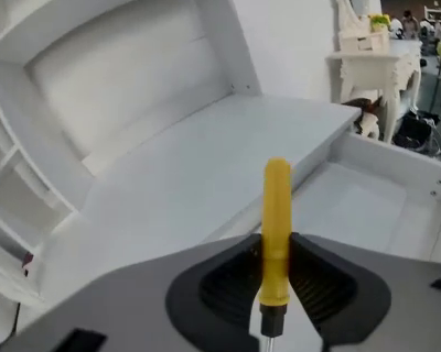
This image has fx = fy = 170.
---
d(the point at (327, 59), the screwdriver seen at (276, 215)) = 49.6 inches
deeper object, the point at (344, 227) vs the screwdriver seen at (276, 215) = the point at (344, 227)
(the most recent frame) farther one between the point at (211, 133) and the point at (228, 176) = the point at (211, 133)
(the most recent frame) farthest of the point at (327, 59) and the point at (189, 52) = the point at (327, 59)
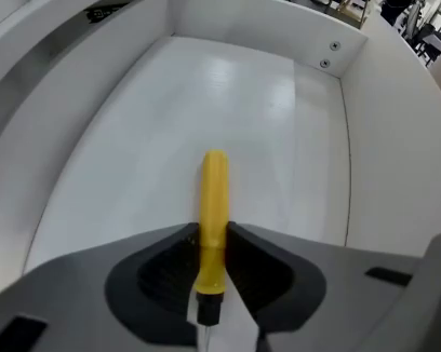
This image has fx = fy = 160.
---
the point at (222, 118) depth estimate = 5.6 inches
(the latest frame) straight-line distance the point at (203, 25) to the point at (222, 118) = 6.7 inches
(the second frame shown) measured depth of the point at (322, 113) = 6.8 inches
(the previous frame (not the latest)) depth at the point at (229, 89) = 27.5 inches
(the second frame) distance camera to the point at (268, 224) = 4.8 inches
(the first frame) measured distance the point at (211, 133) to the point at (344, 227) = 14.9 inches
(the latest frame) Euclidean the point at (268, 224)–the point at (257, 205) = 0.6 inches
